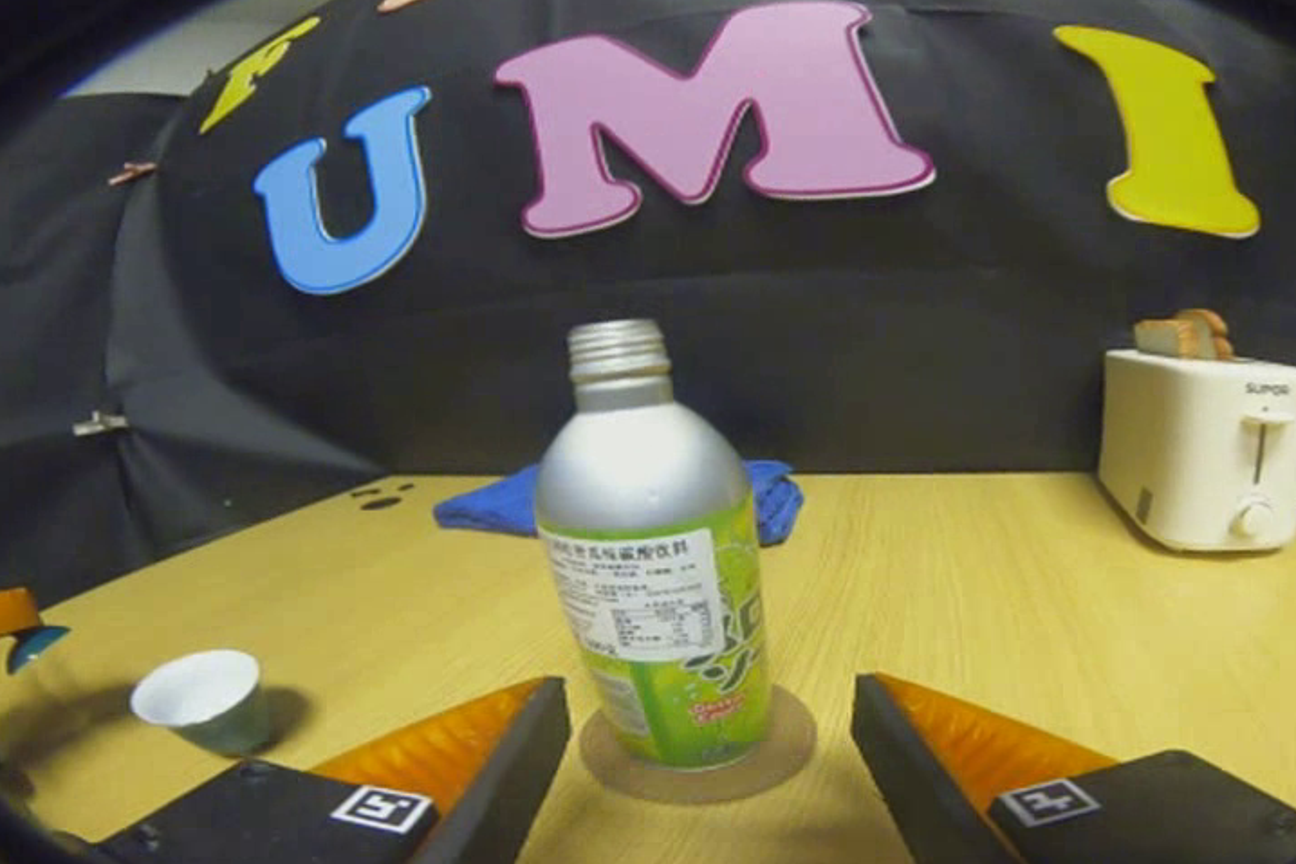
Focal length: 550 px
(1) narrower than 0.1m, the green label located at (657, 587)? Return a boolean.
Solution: true
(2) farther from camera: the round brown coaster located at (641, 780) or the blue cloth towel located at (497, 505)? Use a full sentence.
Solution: Of the round brown coaster located at (641, 780) and the blue cloth towel located at (497, 505), the one with the larger depth is the blue cloth towel.
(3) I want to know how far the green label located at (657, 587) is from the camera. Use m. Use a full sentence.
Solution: From where the picture was taken, the green label located at (657, 587) is about 0.148m away.
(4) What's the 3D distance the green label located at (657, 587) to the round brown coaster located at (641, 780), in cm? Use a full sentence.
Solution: The segment joining the green label located at (657, 587) and the round brown coaster located at (641, 780) has a length of 10.3cm.
